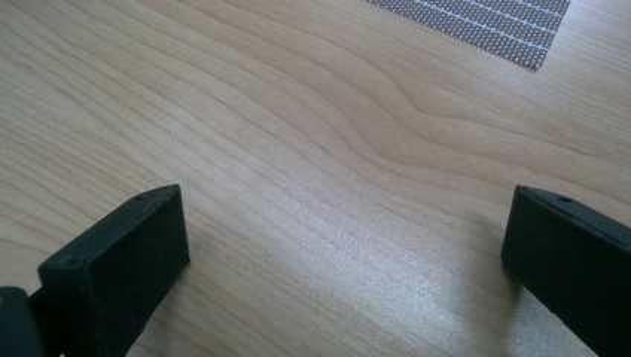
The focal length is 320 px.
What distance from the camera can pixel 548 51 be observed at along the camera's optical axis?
0.13 meters

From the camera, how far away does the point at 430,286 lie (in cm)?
9.2

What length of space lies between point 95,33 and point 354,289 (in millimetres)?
149

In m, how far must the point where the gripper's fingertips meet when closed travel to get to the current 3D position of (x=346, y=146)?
0.02

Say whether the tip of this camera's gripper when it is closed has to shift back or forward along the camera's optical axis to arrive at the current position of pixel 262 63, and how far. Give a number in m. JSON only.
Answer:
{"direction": "forward", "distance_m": 0.018}

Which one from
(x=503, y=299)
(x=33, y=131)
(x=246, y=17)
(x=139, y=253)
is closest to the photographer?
(x=139, y=253)

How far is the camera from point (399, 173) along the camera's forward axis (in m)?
0.11

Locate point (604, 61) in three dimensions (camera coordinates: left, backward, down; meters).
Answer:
(-0.118, -0.131, -0.047)

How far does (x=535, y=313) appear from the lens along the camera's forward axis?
89 mm

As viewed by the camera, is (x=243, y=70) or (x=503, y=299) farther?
(x=243, y=70)

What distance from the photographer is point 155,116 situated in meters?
0.12

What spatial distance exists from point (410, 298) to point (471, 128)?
0.212 feet

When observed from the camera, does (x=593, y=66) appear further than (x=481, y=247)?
Yes

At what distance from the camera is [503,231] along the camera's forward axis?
99 millimetres

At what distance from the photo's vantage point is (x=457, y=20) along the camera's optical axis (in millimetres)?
141

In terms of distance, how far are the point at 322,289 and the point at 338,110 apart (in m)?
0.06

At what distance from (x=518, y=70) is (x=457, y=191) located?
63 millimetres

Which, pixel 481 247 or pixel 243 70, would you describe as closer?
pixel 481 247

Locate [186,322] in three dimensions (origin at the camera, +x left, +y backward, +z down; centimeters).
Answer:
(3.5, -8.8, 3.9)

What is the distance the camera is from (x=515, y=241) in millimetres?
80

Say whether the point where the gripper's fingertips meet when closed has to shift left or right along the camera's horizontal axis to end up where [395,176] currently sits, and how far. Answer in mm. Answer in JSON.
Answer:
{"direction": "right", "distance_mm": 18}

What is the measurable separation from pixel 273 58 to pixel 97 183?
0.08 meters

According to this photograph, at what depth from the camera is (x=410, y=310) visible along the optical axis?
0.09 meters

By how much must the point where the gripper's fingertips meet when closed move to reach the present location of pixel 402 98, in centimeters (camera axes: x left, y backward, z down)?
(-2.4, -1.0, -3.6)

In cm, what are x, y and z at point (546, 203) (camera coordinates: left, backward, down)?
(-5.2, -7.2, 0.6)

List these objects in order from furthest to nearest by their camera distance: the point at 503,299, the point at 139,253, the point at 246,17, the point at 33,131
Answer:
the point at 246,17, the point at 33,131, the point at 503,299, the point at 139,253

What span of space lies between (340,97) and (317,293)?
71 mm
